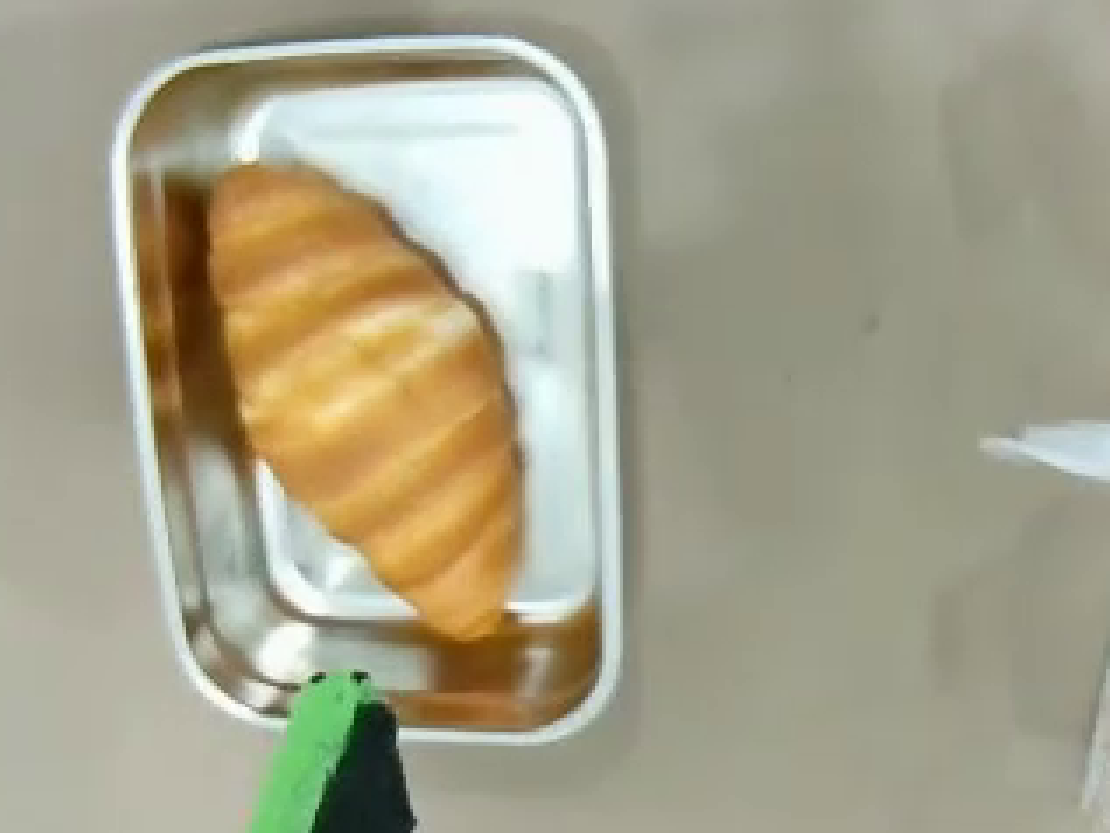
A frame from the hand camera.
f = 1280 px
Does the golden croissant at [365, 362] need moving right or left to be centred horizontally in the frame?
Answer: right
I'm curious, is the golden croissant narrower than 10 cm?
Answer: yes
